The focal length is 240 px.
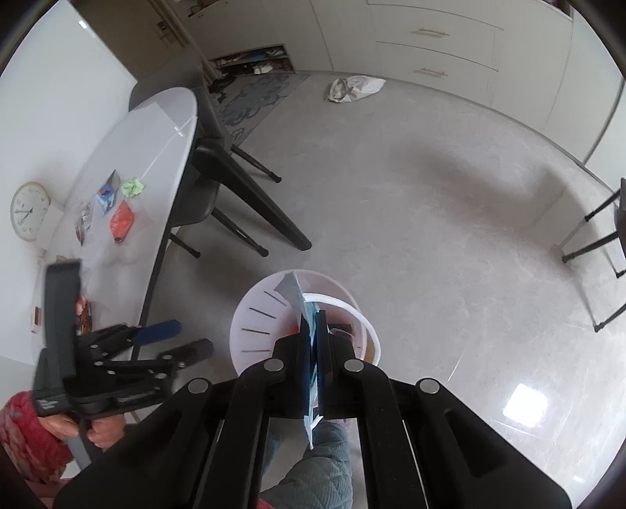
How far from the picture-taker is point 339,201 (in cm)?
107.5

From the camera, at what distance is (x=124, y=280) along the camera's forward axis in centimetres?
26.2

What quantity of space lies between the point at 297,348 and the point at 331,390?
0.028 m

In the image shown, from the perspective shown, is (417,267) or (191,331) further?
(191,331)

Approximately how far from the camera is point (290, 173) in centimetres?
121.5

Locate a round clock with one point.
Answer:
(29, 212)

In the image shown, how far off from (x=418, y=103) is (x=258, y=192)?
1234 mm

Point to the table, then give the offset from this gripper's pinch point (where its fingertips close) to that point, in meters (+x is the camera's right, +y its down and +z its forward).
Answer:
[157,133], offset (-0.346, -0.313, 0.273)

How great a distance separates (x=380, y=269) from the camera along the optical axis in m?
0.923

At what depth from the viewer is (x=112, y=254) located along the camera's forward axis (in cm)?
29.6

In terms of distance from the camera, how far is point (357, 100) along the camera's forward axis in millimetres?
1305

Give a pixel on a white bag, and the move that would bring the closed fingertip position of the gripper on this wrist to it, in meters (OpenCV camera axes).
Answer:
[354,88], offset (0.271, -1.121, 1.124)

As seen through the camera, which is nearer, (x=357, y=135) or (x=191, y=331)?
(x=191, y=331)

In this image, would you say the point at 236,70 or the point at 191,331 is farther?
the point at 236,70

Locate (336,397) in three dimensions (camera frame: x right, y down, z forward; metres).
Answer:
(0.008, 0.047, 0.072)

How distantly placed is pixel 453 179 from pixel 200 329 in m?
1.408

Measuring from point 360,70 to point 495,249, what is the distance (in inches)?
58.99

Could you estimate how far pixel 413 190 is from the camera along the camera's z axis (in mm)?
995

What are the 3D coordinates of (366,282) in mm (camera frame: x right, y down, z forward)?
(211, 93, 922)

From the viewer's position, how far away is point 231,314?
1032mm

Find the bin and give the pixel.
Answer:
[250, 309]

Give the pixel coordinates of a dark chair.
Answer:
[204, 172]

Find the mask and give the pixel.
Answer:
(309, 313)
